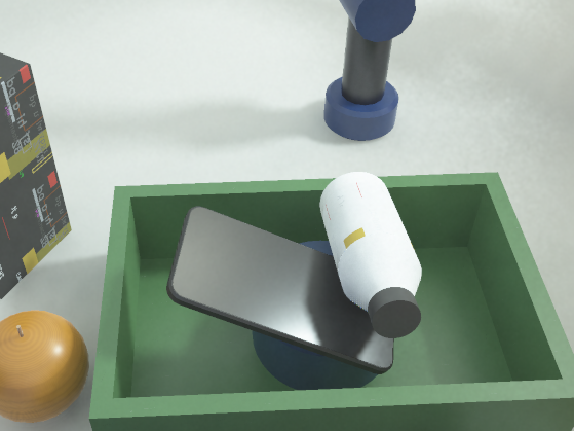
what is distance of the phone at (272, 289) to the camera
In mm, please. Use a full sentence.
The photo places the phone at (272, 289) at a depth of 490 mm.
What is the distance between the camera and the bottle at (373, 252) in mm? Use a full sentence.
The bottle at (373, 252) has a depth from the camera of 480 mm.
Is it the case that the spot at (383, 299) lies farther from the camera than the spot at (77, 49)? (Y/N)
N
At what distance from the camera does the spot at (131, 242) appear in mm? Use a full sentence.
The spot at (131, 242) sits 571 mm from the camera.
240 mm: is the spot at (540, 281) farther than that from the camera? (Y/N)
Y
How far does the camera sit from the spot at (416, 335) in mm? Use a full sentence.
The distance between the lens and the spot at (416, 335) is 579 mm.
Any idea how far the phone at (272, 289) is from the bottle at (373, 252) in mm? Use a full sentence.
In the real scene, the phone at (272, 289) and the bottle at (373, 252) are separated by 69 mm, point to point.
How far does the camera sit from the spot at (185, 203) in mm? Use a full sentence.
From the lens, the spot at (185, 203) is about 581 mm away.
